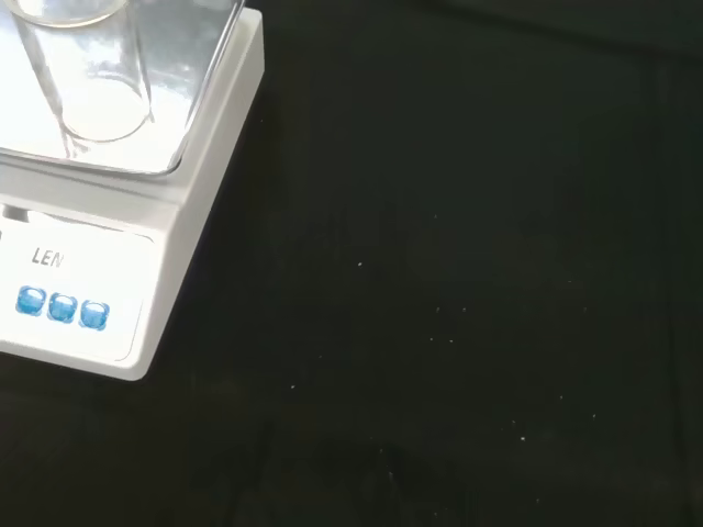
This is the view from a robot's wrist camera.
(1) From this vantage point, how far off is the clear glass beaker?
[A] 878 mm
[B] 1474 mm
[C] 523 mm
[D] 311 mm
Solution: [D] 311 mm
